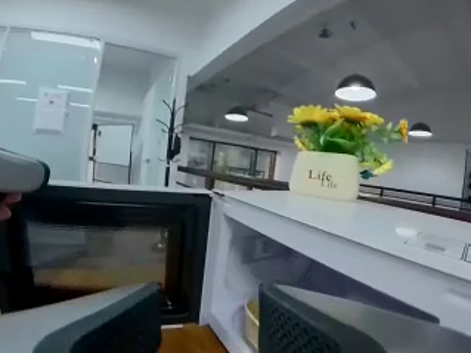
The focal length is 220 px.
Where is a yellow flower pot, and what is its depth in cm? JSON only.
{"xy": [322, 175], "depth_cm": 34.0}
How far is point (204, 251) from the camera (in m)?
0.34
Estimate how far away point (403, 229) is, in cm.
17.9
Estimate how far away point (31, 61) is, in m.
1.87
